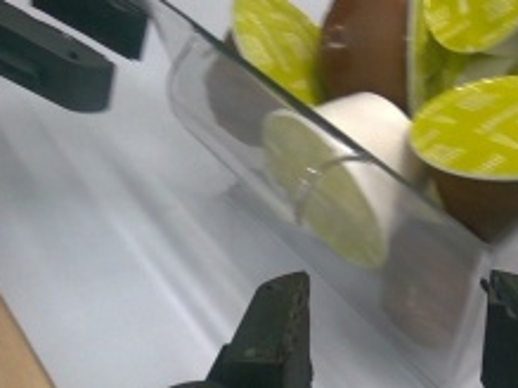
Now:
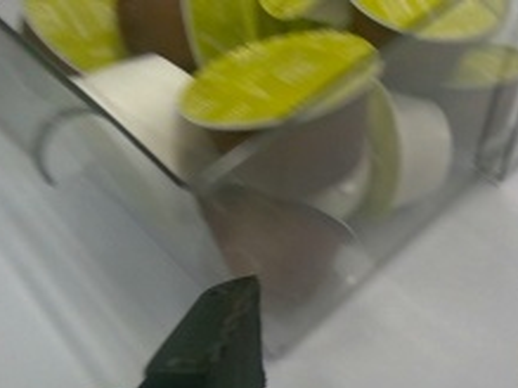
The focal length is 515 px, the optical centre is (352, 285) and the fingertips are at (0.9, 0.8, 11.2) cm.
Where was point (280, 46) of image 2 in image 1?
[496, 87]
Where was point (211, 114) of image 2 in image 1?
[463, 163]
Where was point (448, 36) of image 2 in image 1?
out of view
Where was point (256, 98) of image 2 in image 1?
[507, 147]
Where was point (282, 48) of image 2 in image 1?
[503, 91]
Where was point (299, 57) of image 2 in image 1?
out of view
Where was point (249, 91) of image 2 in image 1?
[494, 138]
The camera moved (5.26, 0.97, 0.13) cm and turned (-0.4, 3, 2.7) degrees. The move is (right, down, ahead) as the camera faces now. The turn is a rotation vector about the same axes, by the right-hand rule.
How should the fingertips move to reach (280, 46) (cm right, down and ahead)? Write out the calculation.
Same point in image 1: (496, 87)
Lens distortion: small
With the camera's turn undone = (496, 87) rotated by (0.4, -3, -2.7) degrees = (458, 80)
Disparity in x = 458 − 280 = 178 px
Pixels from centre = 458 − 352 = 106 px
Depth = (focal length × move right − pixels from centre × move ahead) / disparity = (515 × 5.26 − 106 × 0.13) / 178 = (2708.9 − 13.78) / 178 = 2695.12 / 178 = 15.1 cm
Right of the camera = (x − centre x) × depth / focal length = (280 − 352) × 15.1 / 515 = -2.1 cm
Down from the camera = (y − centre y) × depth / focal length = (46 − 285) × 15.1 / 515 = -7.0 cm
From the fingertips = (right, down, depth) − fingertips = (-2.1, -7.0, 15.1) − (0.9, 0.8, 11.2) = (-3.0, -7.8, 3.9) cm
Is that point where the fingertips would close? no
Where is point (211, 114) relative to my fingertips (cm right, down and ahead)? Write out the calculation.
Same point in image 1: (463, 163)
Lens distortion: small
With the camera's turn undone = (463, 163) rotated by (0.4, -3, -2.7) degrees = (429, 156)
Disparity in x = 429 − 211 = 218 px
Pixels from centre = 429 − 352 = 77 px
Depth = (focal length × move right − pixels from centre × move ahead) / disparity = (515 × 5.26 − 77 × 0.13) / 218 = (2708.9 − 10.01) / 218 = 2698.89 / 218 = 12.4 cm
Right of the camera = (x − centre x) × depth / focal length = (211 − 352) × 12.4 / 515 = -3.4 cm
Down from the camera = (y − centre y) × depth / focal length = (114 − 285) × 12.4 / 515 = -4.1 cm
From the fingertips = (right, down, depth) − fingertips = (-3.4, -4.1, 12.4) − (0.9, 0.8, 11.2) = (-4.3, -4.9, 1.2) cm
Is that point where the fingertips would close? no
